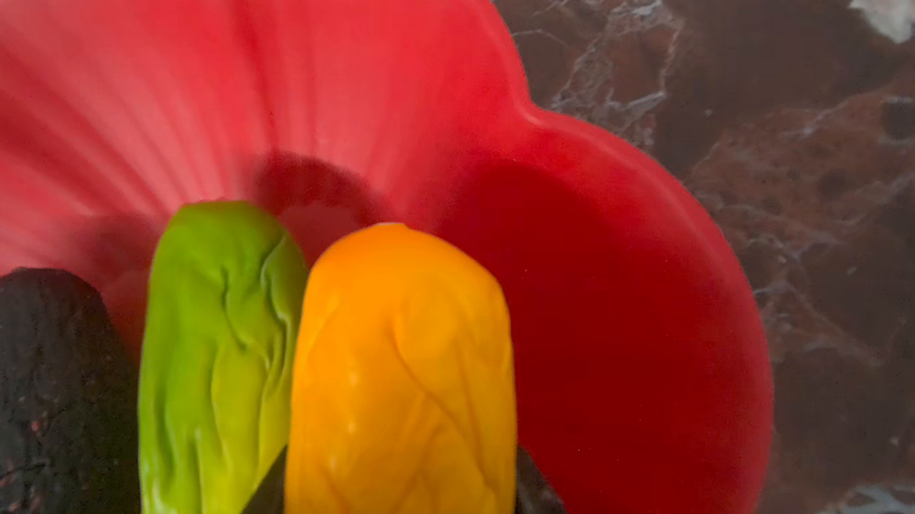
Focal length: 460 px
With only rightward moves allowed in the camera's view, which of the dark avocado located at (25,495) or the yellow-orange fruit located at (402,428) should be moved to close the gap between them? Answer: the dark avocado
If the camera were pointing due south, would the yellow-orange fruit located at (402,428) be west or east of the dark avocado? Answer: west
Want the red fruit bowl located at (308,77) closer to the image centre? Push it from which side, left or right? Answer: left
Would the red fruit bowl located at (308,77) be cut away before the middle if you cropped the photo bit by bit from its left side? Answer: yes
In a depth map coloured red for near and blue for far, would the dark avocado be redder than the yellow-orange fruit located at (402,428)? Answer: no
